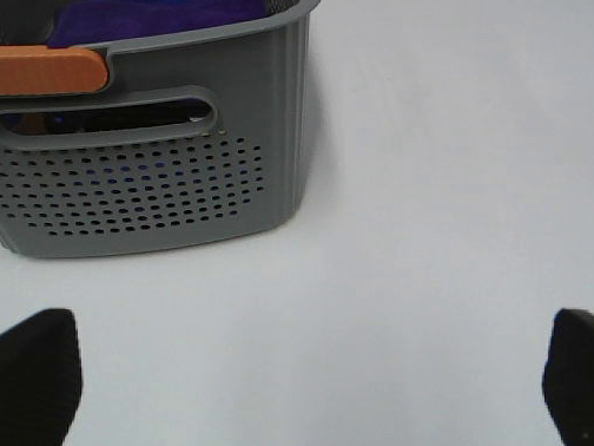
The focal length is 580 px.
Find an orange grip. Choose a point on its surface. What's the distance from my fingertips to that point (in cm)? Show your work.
Where the fingertips would meet: at (315, 349), depth: about 12.1 cm
Orange grip: at (24, 70), depth: about 27.2 cm
Forward = object depth - fingertip depth = 27.2 - 12.1 = 15.1 cm
Right of the fingertips: about -13.5 cm
Down from the fingertips: about -9.0 cm
Distance = sqrt(forward^2 + right^2 + down^2) = sqrt(15.1^2 + (-13.5)^2 + (-9.0)^2) = 22.2 cm
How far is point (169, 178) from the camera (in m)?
0.363
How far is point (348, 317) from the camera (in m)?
0.395
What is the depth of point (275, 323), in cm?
39.2
